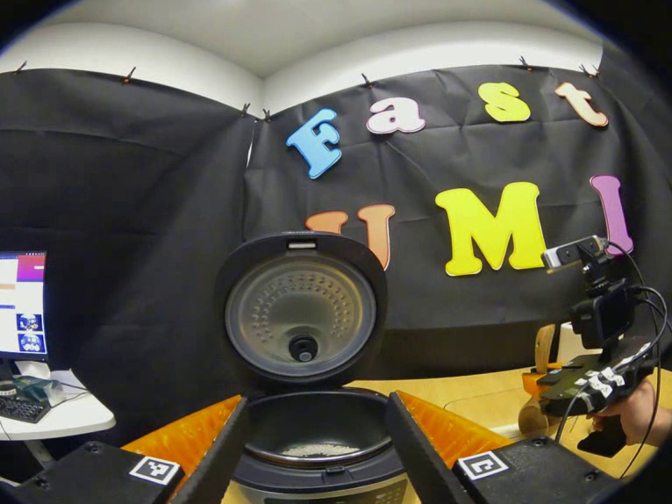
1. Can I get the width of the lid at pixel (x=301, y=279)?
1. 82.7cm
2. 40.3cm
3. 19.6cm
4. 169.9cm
3. 19.6cm
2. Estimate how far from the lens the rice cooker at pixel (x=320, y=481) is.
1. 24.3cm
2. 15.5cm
2. 15.5cm
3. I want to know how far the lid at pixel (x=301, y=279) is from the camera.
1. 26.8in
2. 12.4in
2. 12.4in
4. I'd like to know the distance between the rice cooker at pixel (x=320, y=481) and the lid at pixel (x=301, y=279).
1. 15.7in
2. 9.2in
2. 9.2in
